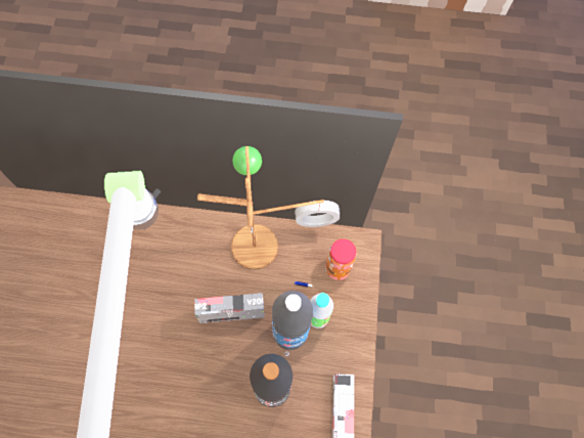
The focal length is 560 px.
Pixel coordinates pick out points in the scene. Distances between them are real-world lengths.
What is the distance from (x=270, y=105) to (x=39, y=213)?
69.1cm

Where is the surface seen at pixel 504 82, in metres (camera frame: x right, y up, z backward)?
(1.010, 0.649, -2.660)

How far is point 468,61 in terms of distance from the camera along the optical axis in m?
2.701

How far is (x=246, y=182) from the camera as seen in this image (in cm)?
113.2

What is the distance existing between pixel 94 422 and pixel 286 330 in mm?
489

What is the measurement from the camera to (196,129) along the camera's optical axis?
161.0 cm

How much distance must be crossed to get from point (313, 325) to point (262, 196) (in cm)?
68.8

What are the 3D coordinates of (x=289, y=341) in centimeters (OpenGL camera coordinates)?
(-0.5, -27.7, -129.6)

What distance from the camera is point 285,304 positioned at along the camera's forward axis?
1.152 m

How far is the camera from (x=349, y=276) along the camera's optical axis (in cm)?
148.4

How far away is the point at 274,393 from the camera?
113.3 centimetres

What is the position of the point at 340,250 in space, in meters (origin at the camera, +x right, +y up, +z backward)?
(0.115, -0.074, -1.358)

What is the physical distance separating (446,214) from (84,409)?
188.2cm

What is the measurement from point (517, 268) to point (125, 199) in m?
1.809

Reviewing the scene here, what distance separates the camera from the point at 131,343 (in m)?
1.407

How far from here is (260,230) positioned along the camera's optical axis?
4.958ft

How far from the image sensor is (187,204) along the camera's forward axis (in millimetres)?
2135
